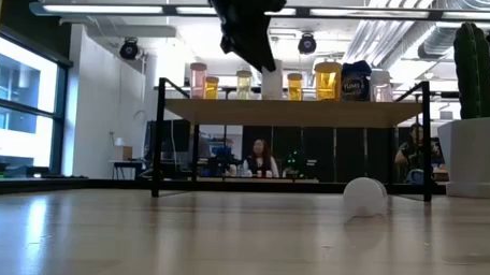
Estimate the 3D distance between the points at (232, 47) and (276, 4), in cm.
9.9
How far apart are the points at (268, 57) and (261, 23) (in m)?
0.05
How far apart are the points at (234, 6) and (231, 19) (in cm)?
3.0
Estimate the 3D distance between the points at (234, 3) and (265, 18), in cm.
6.7
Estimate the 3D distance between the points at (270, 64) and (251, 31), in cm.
5.6
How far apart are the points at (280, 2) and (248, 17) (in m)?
0.08
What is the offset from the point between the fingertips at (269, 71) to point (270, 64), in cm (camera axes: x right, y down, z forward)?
0.3, -0.6, -1.8
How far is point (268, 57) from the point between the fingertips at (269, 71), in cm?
2.8
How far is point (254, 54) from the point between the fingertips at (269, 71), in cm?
4.3
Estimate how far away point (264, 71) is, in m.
0.57
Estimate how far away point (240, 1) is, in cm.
45.5
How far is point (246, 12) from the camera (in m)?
0.46
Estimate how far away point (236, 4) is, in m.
0.45
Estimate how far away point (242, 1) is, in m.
0.46
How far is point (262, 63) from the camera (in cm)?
53.7
